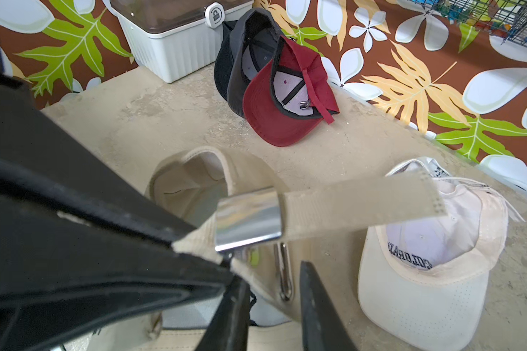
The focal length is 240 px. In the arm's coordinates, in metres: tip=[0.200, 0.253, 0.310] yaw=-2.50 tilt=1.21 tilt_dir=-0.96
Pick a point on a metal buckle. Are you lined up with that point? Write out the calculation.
Metal buckle: at (249, 222)
Going straight down, the gripper lands at: (274, 278)
Offset right in the picture ≈ -0.011 m
Offset up in the picture ≈ 0.005 m
Picture right, in the arm's axes = (cos(yaw), sin(yaw)) = (cos(-2.50), sin(-2.50)) = (-0.801, -0.598)
Picture up, in the arm's axes = (-sin(yaw), cos(yaw)) = (0.598, -0.801)
Move = offset right * picture right + offset up * picture up = -0.011 * (-0.801, -0.598) + 0.005 * (0.598, -0.801) = (0.012, 0.003) m
New position = tip + move = (0.200, 0.253) + (0.012, 0.003) = (0.212, 0.256) m
Length of the move = sqrt(0.012^2 + 0.003^2) = 0.012 m
Lined up (within 0.02 m)? 0.012 < 0.02, so yes
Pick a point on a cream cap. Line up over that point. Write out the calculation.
Cream cap: at (427, 283)
Going straight down, the gripper lands at: (274, 278)
Offset right in the picture ≈ 0.253 m
Offset up in the picture ≈ 0.071 m, ignoring height (the point only appears below the landing spot because of the viewpoint)
Picture right, in the arm's axes = (cos(yaw), sin(yaw)) = (cos(-2.50), sin(-2.50)) = (-0.801, -0.598)
Picture up, in the arm's axes = (-sin(yaw), cos(yaw)) = (0.598, -0.801)
Move = offset right * picture right + offset up * picture up = 0.253 * (-0.801, -0.598) + 0.071 * (0.598, -0.801) = (-0.160, -0.208) m
New position = tip + move = (0.200, 0.253) + (-0.160, -0.208) = (0.040, 0.045) m
Length of the move = sqrt((-0.160)^2 + (-0.208)^2) = 0.262 m
Lined up already (within 0.02 m)? 0.262 >= 0.02, so no
